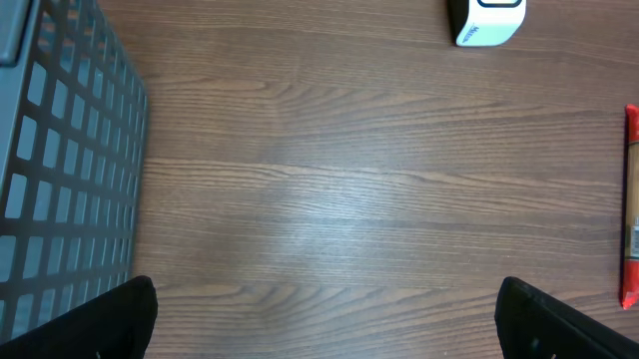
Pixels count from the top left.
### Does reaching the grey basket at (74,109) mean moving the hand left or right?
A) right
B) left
B) left

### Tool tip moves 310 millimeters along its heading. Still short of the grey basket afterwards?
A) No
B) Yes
A) No

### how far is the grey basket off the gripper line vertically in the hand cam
up: 13 millimeters

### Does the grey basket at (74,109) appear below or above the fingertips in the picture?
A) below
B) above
B) above

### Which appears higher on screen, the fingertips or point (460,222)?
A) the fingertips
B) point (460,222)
B) point (460,222)

